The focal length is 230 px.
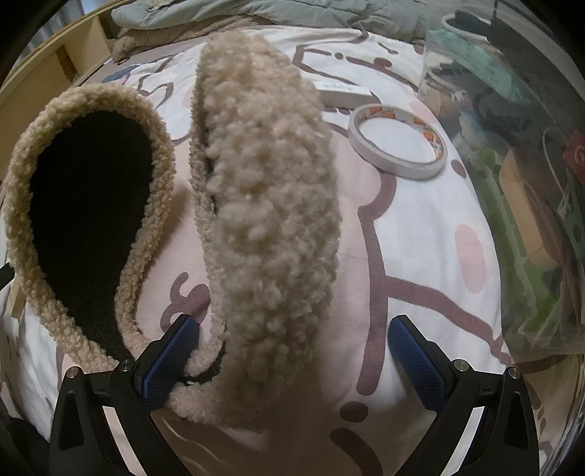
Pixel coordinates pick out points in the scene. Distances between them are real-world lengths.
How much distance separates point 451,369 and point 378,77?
43.1 centimetres

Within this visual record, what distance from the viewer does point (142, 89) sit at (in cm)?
31.9

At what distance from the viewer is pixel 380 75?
0.29 metres

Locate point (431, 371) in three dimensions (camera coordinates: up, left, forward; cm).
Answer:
(-4.6, -5.3, 6.7)

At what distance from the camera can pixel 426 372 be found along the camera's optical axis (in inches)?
2.78

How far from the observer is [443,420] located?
42 mm

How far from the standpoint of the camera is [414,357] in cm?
8.3

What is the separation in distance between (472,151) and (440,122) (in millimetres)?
81

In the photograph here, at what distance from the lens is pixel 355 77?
0.958ft

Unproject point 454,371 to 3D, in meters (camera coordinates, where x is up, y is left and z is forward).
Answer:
(-0.045, -0.060, 0.061)

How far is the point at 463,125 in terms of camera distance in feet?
0.55

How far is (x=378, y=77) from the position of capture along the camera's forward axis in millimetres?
292

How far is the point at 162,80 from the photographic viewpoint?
1.053 feet

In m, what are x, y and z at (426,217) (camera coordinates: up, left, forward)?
(0.028, -0.106, 0.159)
